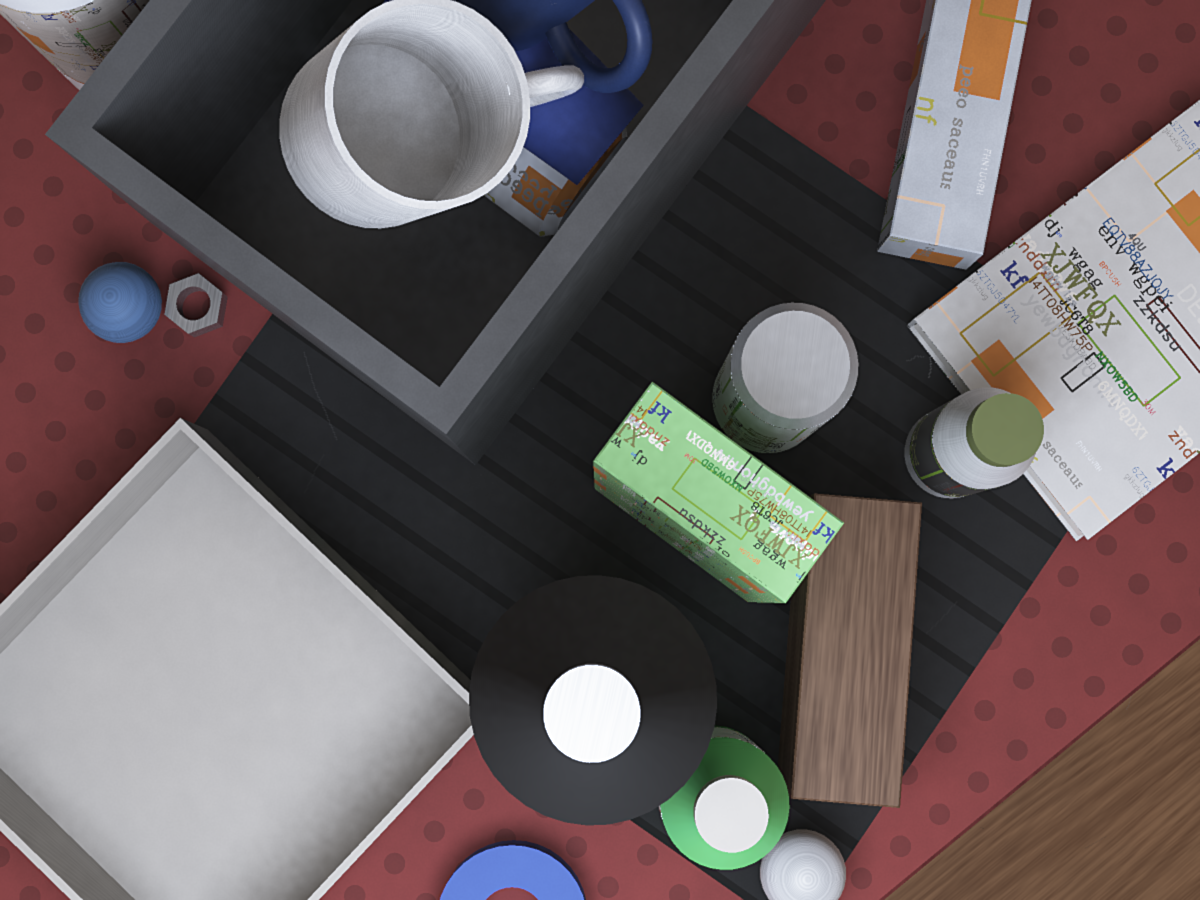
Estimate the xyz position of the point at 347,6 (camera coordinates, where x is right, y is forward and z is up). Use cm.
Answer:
(-12.4, 90.6, 21.8)

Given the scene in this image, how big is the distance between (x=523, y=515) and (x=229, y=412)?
0.151 meters

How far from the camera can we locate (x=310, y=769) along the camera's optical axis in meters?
0.877

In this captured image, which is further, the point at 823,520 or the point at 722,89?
the point at 722,89

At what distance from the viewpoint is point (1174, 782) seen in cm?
177.5

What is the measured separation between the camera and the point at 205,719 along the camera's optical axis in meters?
0.878

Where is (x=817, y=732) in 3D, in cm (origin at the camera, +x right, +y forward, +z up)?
(9.6, 81.3, -12.5)

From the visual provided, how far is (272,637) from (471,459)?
131 mm

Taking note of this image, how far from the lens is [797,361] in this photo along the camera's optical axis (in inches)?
29.93

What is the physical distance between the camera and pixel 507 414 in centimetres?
86.9

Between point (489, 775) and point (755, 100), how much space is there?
35.4 cm

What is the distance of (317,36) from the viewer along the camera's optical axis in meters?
0.896

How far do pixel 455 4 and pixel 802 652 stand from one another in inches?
12.59

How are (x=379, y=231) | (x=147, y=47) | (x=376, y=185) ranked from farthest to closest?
(x=379, y=231)
(x=147, y=47)
(x=376, y=185)

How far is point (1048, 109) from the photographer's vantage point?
2.974 feet

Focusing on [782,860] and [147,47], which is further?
[782,860]

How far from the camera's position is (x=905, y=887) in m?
1.767

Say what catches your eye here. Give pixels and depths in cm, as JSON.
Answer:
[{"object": "bottle", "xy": [729, 805], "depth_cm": 75.1}, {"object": "ball", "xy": [803, 868], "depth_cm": 83.7}]
